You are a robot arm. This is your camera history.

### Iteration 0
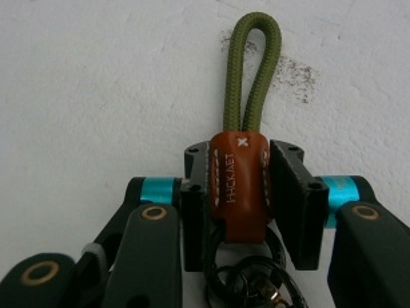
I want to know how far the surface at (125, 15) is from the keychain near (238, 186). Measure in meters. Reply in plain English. distance from the surface at (125, 15) to the keychain near (238, 186) is roughly 0.115 m
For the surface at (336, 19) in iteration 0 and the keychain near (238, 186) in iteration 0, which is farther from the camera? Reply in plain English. Comparing how far the surface at (336, 19) in iteration 0 and the keychain near (238, 186) in iteration 0 are from the camera, the farther is the surface at (336, 19) in iteration 0.

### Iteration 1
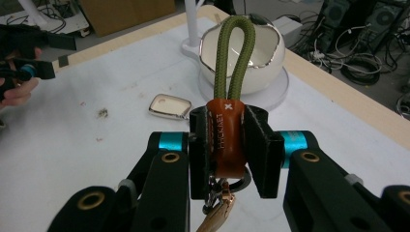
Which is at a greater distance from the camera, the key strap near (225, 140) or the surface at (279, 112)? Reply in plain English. Checking the key strap near (225, 140) against the surface at (279, 112), the farther from the camera turns out to be the surface at (279, 112).
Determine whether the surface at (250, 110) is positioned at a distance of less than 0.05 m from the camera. no
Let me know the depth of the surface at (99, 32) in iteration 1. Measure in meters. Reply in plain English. The depth at the surface at (99, 32) in iteration 1 is 1.708 m.
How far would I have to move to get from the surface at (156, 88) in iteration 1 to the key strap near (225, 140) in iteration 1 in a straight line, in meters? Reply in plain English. The surface at (156, 88) in iteration 1 and the key strap near (225, 140) in iteration 1 sit about 0.327 m from each other.

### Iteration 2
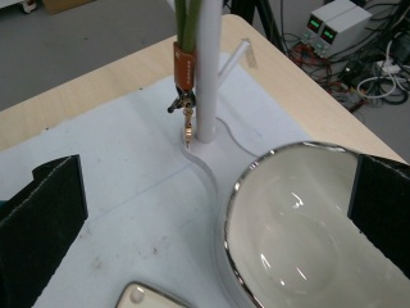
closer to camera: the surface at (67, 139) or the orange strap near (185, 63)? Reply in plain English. Of the surface at (67, 139) and the orange strap near (185, 63), the lower depth value goes to the orange strap near (185, 63).
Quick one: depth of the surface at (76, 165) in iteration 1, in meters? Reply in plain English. In camera coordinates, the surface at (76, 165) in iteration 1 has a depth of 0.308 m.
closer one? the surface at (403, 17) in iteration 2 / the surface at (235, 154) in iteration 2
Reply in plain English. For the surface at (403, 17) in iteration 2 versus the surface at (235, 154) in iteration 2, closer to the camera is the surface at (235, 154) in iteration 2.

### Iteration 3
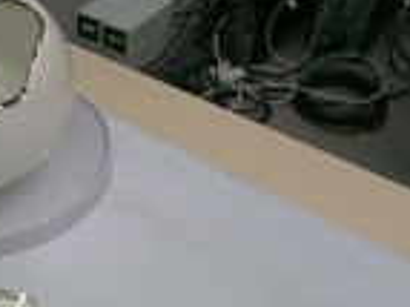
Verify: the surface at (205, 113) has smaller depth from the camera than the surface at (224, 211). no
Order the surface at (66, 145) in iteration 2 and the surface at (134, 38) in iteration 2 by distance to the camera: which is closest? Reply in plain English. In the comparison between the surface at (66, 145) in iteration 2 and the surface at (134, 38) in iteration 2, the closer to the camera is the surface at (66, 145) in iteration 2.
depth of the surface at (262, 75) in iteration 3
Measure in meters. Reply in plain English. The surface at (262, 75) in iteration 3 is at a depth of 1.682 m.

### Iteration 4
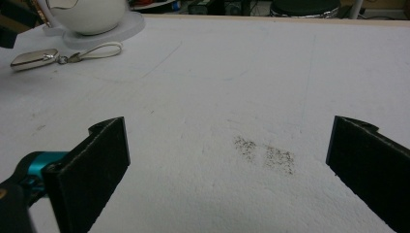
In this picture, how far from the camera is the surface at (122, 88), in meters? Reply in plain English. In camera coordinates, the surface at (122, 88) has a depth of 0.271 m.
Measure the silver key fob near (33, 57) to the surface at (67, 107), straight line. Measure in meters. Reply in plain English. Straight-line distance, the silver key fob near (33, 57) to the surface at (67, 107): 0.177 m.
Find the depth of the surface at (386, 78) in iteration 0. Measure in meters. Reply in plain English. The camera sees the surface at (386, 78) in iteration 0 at a depth of 0.132 m.
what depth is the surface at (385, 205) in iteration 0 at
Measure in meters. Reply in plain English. Seen from the camera, the surface at (385, 205) in iteration 0 lies at a depth of 0.108 m.
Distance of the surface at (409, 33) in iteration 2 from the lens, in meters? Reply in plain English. Seen from the camera, the surface at (409, 33) in iteration 2 lies at a depth of 1.213 m.
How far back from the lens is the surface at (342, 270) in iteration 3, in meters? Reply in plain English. Seen from the camera, the surface at (342, 270) in iteration 3 lies at a depth of 0.361 m.
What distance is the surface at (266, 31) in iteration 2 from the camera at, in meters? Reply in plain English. From where the picture was taken, the surface at (266, 31) in iteration 2 is about 1.197 m away.
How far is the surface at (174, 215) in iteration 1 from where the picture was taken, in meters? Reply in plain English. The surface at (174, 215) in iteration 1 sits 0.047 m from the camera.
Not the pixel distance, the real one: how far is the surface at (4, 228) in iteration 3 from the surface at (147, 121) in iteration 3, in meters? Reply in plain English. Taking depth into account, the surface at (4, 228) in iteration 3 and the surface at (147, 121) in iteration 3 are 0.170 m apart.
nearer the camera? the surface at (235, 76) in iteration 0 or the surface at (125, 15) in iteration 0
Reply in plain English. Comparing the surface at (235, 76) in iteration 0 with the surface at (125, 15) in iteration 0, the nearer to the camera is the surface at (235, 76) in iteration 0.
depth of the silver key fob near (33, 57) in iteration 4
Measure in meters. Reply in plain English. The silver key fob near (33, 57) in iteration 4 lies at roughly 0.350 m from the camera.
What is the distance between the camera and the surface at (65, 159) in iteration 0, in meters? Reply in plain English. The surface at (65, 159) in iteration 0 is at a depth of 0.118 m.
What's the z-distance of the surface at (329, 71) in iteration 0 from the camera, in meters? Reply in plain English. Measured from the camera, the surface at (329, 71) in iteration 0 is 0.134 m away.
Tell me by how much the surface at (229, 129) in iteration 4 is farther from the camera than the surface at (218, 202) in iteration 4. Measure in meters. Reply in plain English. The distance from the camera to the surface at (229, 129) in iteration 4 exceeds that to the surface at (218, 202) in iteration 4 by 0.049 m.
